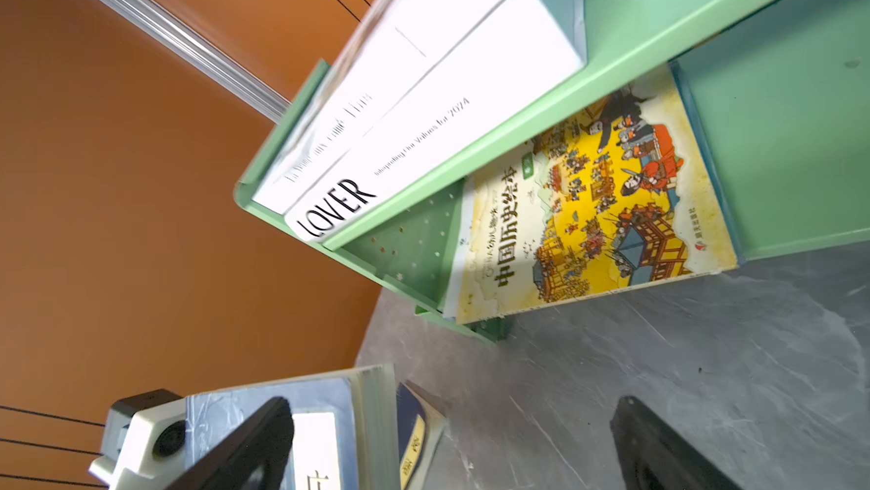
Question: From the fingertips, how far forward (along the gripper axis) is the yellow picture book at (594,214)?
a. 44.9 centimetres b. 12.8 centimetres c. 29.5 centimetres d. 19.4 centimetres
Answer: d.

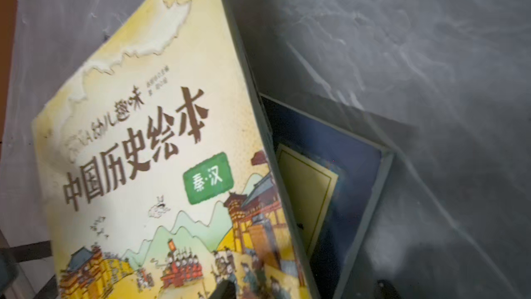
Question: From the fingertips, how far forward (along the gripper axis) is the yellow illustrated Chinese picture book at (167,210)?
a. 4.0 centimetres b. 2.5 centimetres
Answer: a.

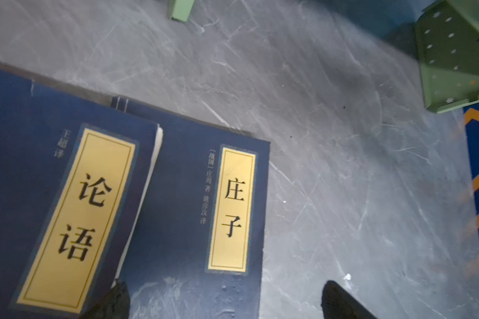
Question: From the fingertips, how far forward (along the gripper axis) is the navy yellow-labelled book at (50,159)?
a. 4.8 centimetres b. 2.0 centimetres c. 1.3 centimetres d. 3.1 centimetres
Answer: a.

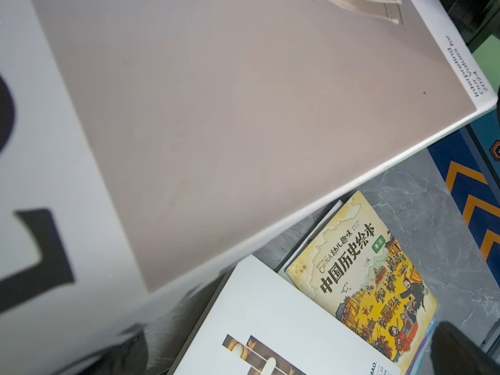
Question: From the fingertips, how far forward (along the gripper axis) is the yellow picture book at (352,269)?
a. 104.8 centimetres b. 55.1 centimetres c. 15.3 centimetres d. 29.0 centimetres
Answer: d.

